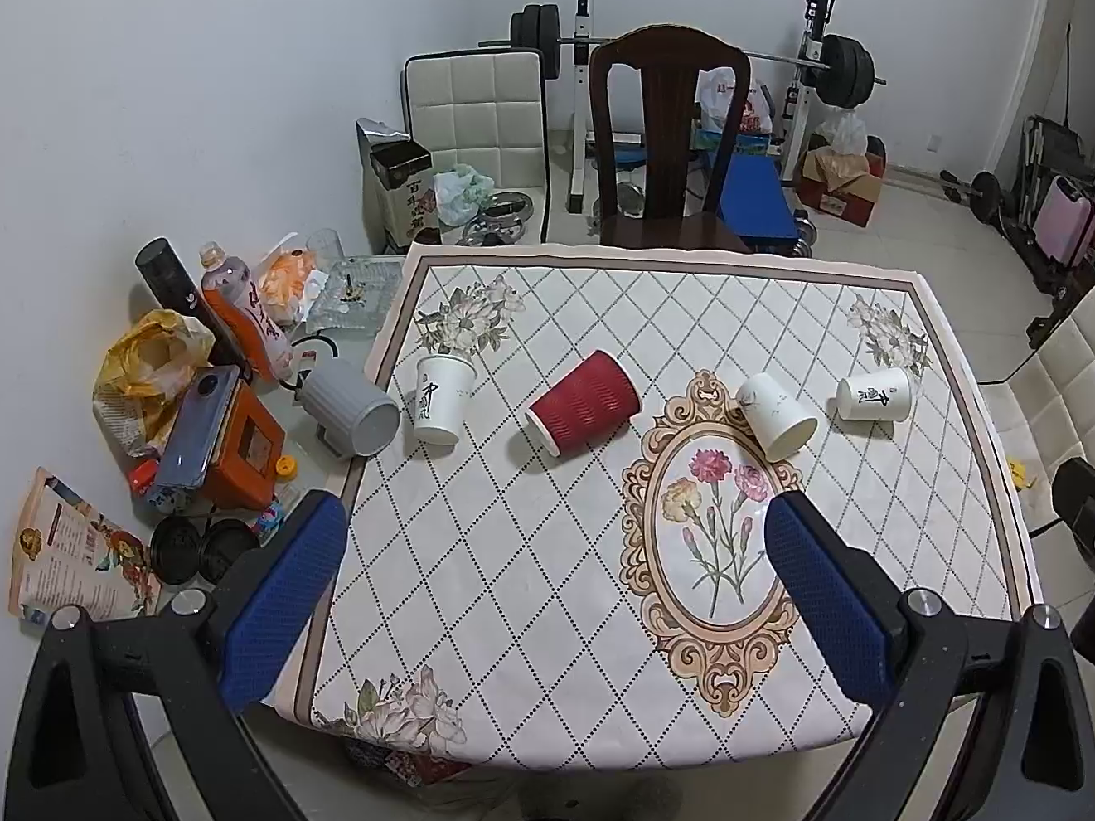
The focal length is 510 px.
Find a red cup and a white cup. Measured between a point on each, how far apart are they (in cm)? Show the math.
Red cup: pixel (592, 401), depth ≈ 53.9 cm
White cup: pixel (781, 424), depth ≈ 51.1 cm
Difference across the image ≈ 20.8 cm
Depth difference = 53.9 - 51.1 = 2.8 cm
Total distance = √(difference across the image² + depth difference²) = √(20.8² + 2.8²) = 21.0 cm
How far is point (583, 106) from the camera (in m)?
2.153
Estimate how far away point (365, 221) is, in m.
1.191
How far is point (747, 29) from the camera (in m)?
1.891
